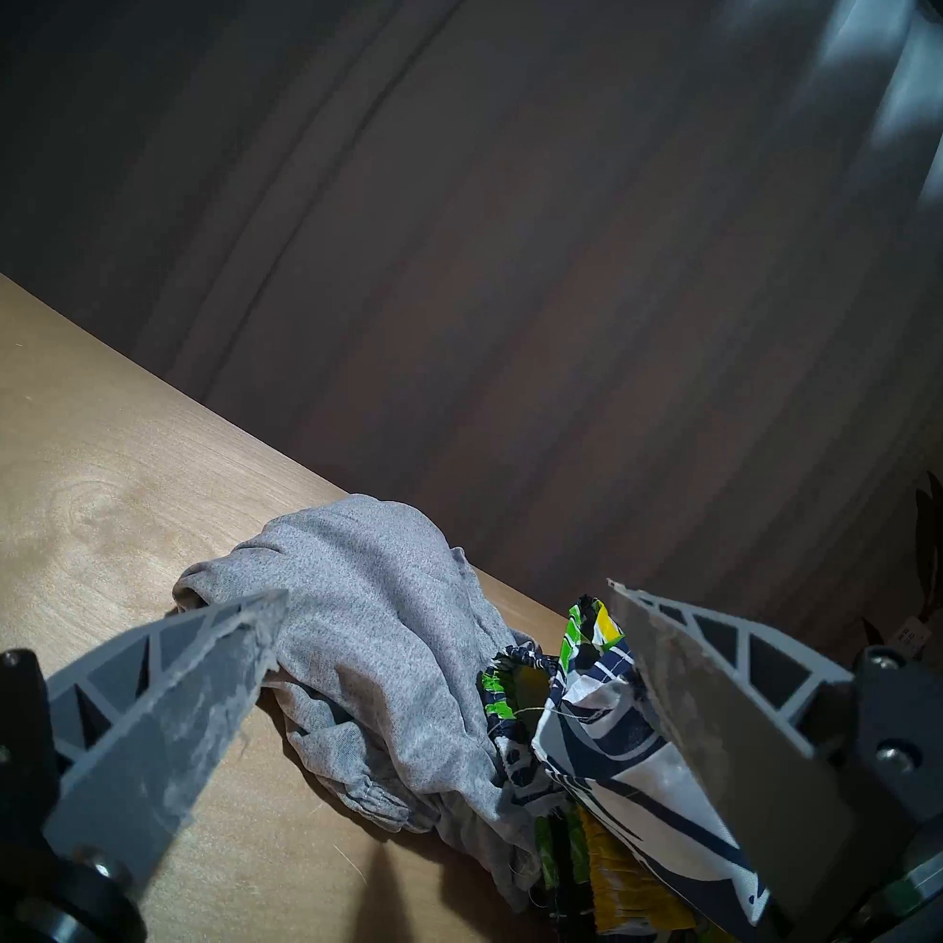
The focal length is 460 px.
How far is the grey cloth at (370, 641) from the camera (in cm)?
22.2
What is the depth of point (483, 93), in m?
0.753
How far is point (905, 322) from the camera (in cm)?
93.7
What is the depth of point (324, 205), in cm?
78.4
